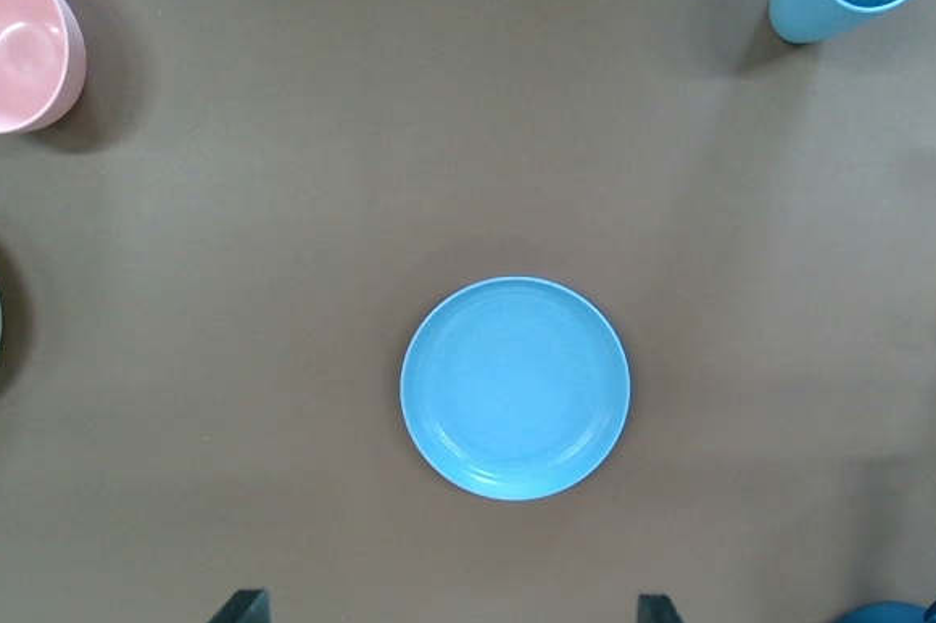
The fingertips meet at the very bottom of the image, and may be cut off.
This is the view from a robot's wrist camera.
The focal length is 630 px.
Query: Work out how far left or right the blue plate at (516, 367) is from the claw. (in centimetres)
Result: 2.9 cm right.
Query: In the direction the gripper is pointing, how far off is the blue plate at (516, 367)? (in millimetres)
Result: ~393 mm.
